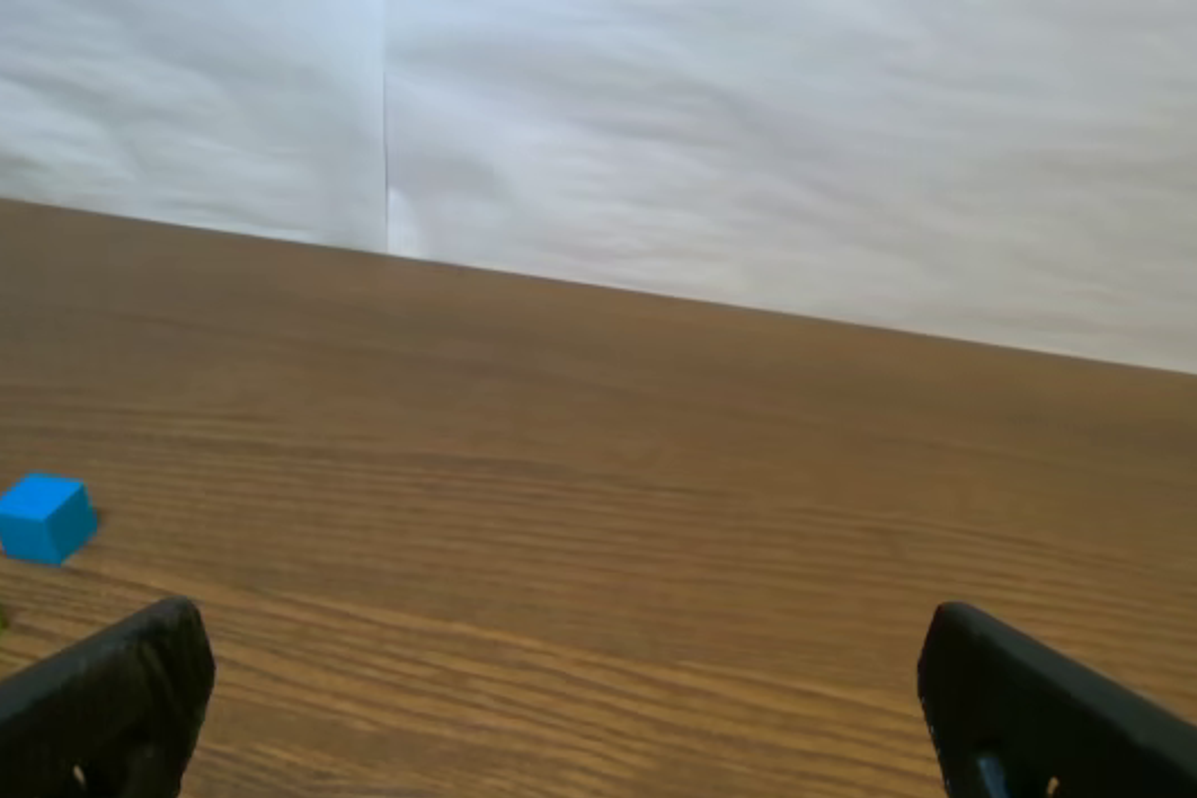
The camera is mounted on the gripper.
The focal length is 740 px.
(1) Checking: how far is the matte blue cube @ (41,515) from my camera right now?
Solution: 31.1 cm
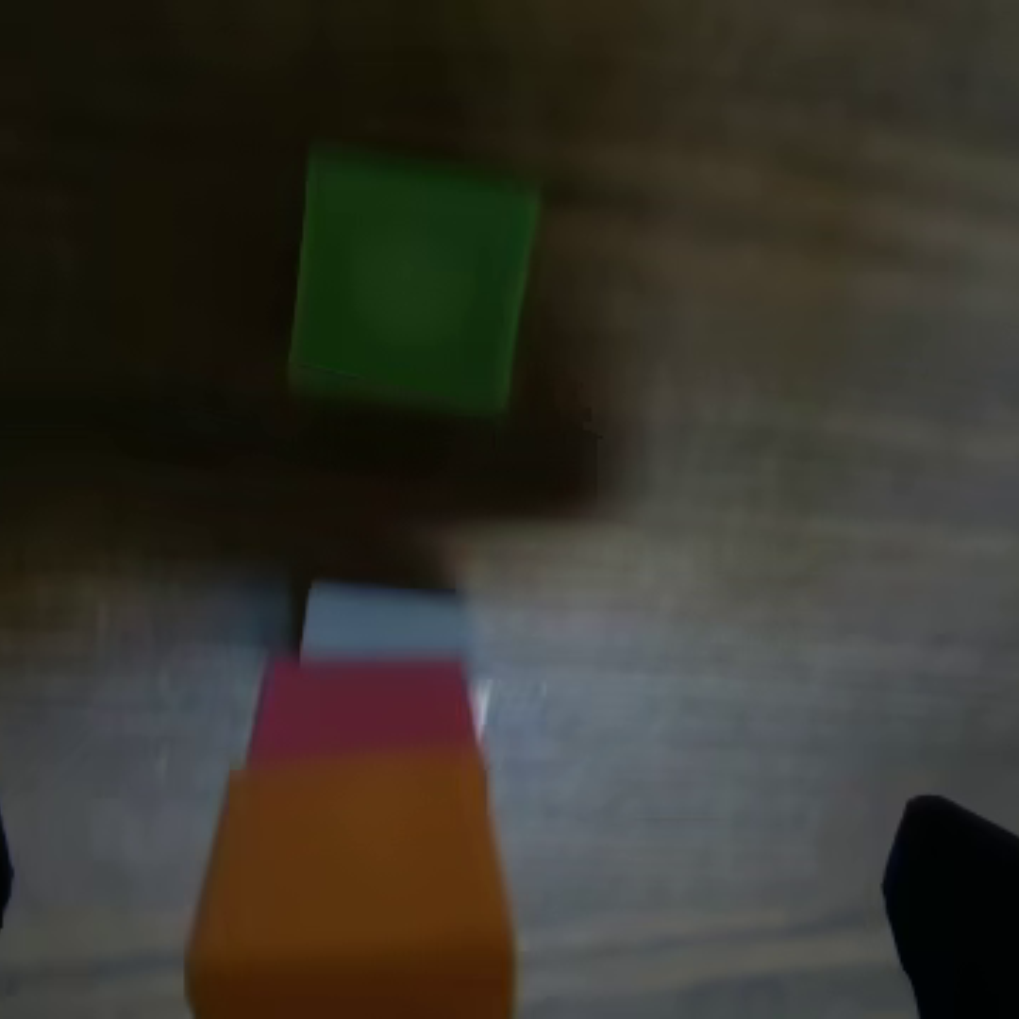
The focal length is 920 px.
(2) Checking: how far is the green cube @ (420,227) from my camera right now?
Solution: 10.1 cm
